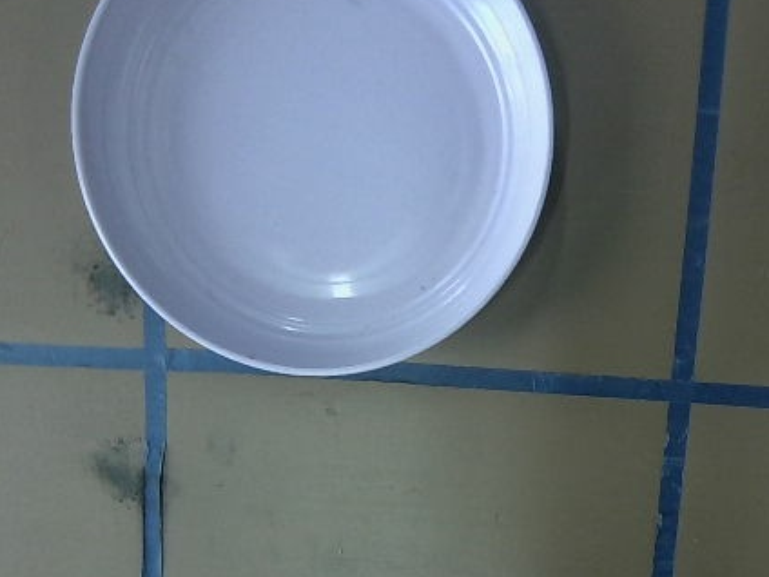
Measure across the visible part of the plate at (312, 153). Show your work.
Actual size: about 19.6 cm
Opposite edges: (78, 174), (548, 174)
Size in pixels = 548 - 78 = 470 px
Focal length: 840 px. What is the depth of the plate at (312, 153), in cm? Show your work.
Depth = focal length * actual size / size in pixels = 840 * 19.6 / 470 = 35.0 cm
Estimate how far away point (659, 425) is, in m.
0.382
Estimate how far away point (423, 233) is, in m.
0.370
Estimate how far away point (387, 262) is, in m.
0.372
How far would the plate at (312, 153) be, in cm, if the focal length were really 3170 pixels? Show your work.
Depth = focal length * actual size / size in pixels = 3170 * 19.6 / 470 = 132.2 cm
